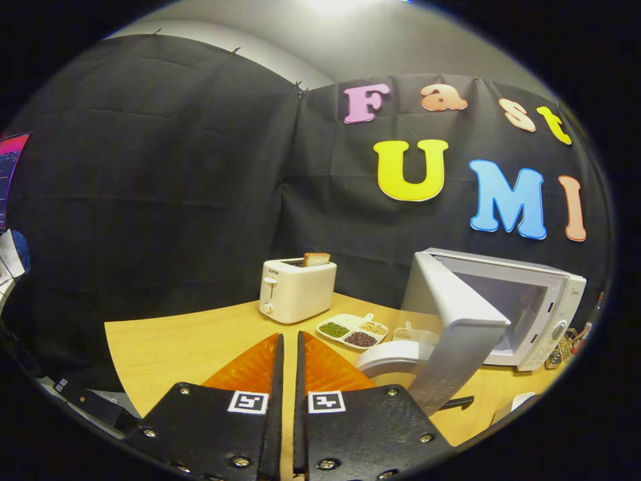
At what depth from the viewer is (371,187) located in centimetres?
85.6

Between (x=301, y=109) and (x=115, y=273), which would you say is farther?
(x=301, y=109)

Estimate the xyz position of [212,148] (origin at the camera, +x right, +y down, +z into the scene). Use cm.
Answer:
(-43.7, -45.0, 76.1)

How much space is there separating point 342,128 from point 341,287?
856 millimetres

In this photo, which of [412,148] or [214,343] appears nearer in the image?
[214,343]

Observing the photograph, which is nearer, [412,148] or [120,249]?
[120,249]

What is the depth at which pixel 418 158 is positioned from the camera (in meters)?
0.76

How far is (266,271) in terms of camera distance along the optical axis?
48.5 cm

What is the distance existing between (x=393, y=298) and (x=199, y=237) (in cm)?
80.1

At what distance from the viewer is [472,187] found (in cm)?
63.5

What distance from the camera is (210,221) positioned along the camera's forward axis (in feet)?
2.62

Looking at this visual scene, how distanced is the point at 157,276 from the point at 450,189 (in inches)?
45.44

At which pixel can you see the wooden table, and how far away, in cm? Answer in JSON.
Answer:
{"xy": [169, 347], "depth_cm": 27.7}

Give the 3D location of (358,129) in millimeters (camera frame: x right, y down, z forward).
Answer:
(193, -600, 907)

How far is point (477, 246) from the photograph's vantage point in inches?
24.26

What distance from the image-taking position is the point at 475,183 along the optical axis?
0.63 metres

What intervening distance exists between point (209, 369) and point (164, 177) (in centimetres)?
75.6

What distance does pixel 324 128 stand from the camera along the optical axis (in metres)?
0.99
